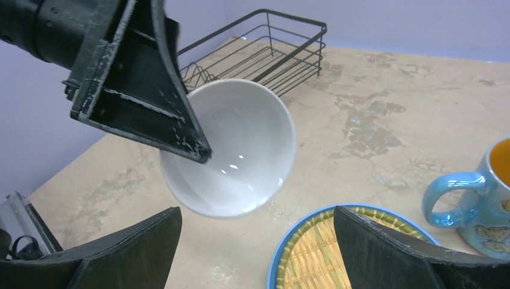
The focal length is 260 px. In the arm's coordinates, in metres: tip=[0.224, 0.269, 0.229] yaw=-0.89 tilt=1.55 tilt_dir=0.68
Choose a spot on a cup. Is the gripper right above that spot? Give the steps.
Cup: at (225, 186)
Where the gripper would land: below the picture
Offset right in the picture ≈ -0.037 m
Offset up in the picture ≈ 0.057 m
Picture right, in the arm's axes = (cos(yaw), sin(yaw)) = (cos(-0.89), sin(-0.89)) = (0.629, -0.777)
Picture up, in the arm's axes = (-sin(yaw), cos(yaw)) = (0.777, 0.629)
Move = offset right × picture right + offset up × picture up = -0.037 × (0.629, -0.777) + 0.057 × (0.777, 0.629) = (0.021, 0.065) m
New position = tip + move = (0.224, 0.269) + (0.021, 0.065) = (0.245, 0.334) m
Distance to move = √(0.021² + 0.065²) = 0.068 m
Lined up (within 0.02 m)? 0.068 ≥ 0.02, so no
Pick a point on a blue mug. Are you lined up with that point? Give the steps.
Blue mug: at (479, 218)
Where the gripper would land: below the picture
Offset right in the picture ≈ 0.191 m
Offset up in the picture ≈ 0.056 m
Picture right, in the arm's axes = (cos(yaw), sin(yaw)) = (cos(-0.89), sin(-0.89)) = (0.629, -0.777)
Picture up, in the arm's axes = (-sin(yaw), cos(yaw)) = (0.777, 0.629)
Move = offset right × picture right + offset up × picture up = 0.191 × (0.629, -0.777) + 0.056 × (0.777, 0.629) = (0.164, -0.113) m
New position = tip + move = (0.224, 0.269) + (0.164, -0.113) = (0.388, 0.156) m
Distance to move = √(0.164² + (-0.113)²) = 0.199 m
Lined up (within 0.02 m)? 0.199 ≥ 0.02, so no
